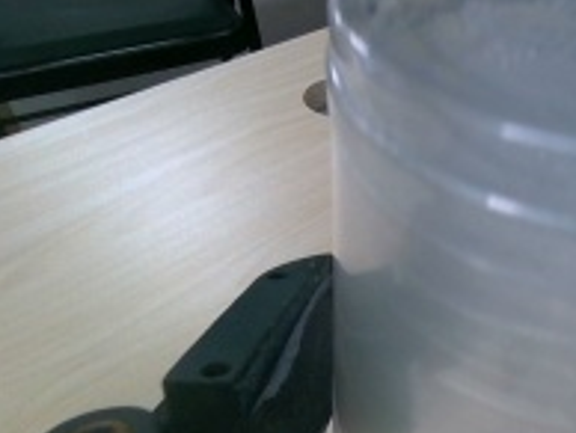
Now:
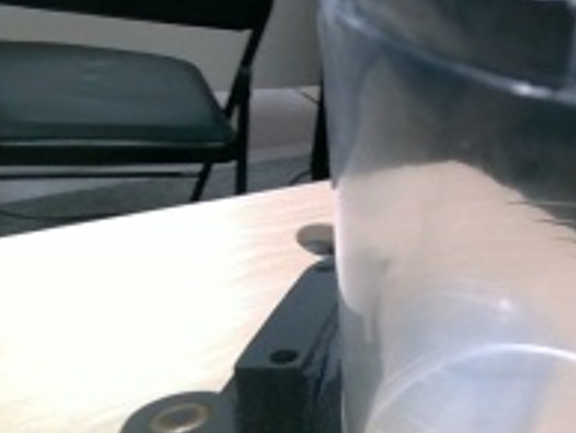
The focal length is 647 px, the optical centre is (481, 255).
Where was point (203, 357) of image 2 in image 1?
[199, 275]
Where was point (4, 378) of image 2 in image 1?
out of view
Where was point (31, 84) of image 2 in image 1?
[9, 5]
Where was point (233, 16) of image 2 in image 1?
out of view
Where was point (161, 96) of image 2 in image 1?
out of view
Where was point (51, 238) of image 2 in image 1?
out of view
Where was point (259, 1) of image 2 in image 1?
out of view
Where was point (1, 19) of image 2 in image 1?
out of view
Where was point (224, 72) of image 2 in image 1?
out of view
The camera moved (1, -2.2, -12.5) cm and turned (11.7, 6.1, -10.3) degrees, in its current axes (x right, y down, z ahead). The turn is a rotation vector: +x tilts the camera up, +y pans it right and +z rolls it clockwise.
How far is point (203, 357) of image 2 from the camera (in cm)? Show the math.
In image 1: (199, 275)
Lens distortion: small
Without the rotation = (199, 275) rotated by (-11.7, -6.1, 10.3) degrees = (95, 352)
Shift in x = 95 − 203 = -108 px
Pixels from centre = 95 − 481 = -386 px
Depth = (focal length × move right − pixels from centre × move ahead) / shift = (647 × 1 − (-386) × (-12.5)) / (-108) = (647 − 4825) / (-108) = -4178 / (-108) = 38.7 cm
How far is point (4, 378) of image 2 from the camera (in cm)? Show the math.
In image 1: out of view, so can't triangulate
Depth by eye ≈ 33.6 cm
